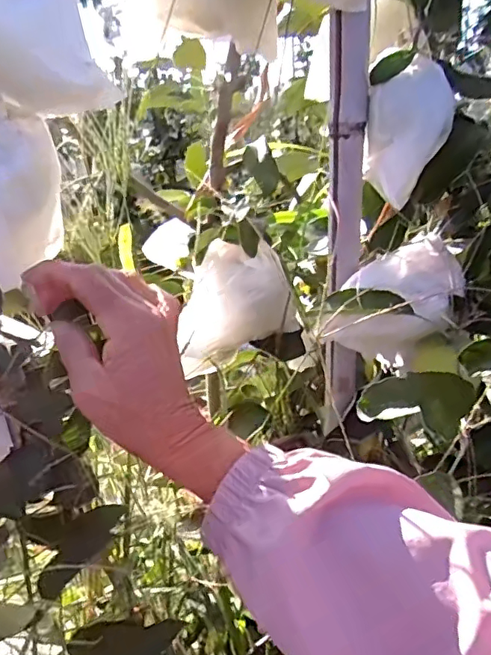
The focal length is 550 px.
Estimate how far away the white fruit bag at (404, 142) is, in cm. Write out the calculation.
Edges: (440, 66), (366, 181)
Real size ≈ 10.7 cm
Apparent size = √((440 - 366)² + (181 - 66)²) = 137 px
Depth = focal length · real size / apparent size = 550 · 10.7 / 137 = 43.0 cm
